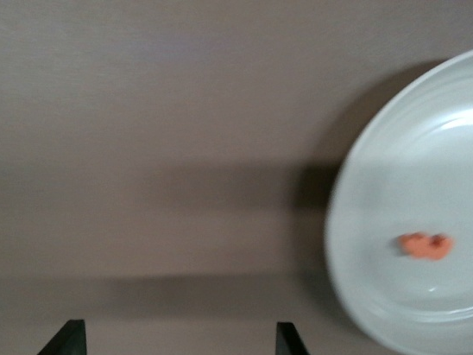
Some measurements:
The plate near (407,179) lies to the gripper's right.
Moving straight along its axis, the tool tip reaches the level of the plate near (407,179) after 2.1 inches.
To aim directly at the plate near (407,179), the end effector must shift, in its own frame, up.
